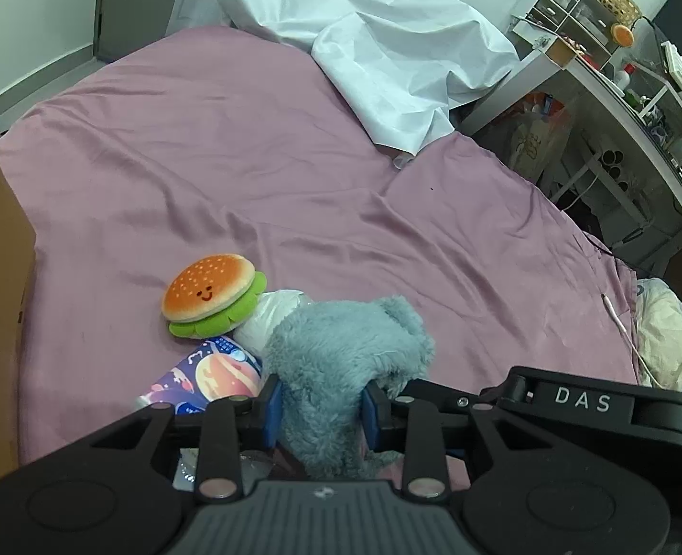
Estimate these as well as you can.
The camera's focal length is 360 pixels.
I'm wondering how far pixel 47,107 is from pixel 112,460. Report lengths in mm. 367 millimeters
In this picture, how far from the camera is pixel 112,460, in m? Estimated at 0.056 meters.
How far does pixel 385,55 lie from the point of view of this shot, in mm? Approximately 507 millimeters.
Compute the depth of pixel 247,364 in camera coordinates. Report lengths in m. Close to 0.178 meters.
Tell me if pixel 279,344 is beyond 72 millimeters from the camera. yep
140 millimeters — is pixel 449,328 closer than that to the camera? nope
